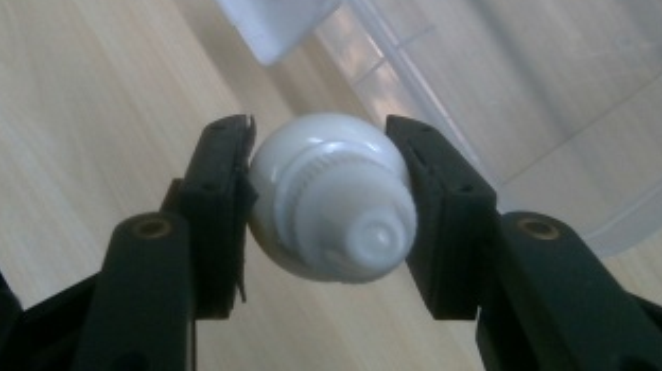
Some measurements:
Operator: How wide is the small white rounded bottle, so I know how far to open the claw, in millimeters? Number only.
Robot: 27
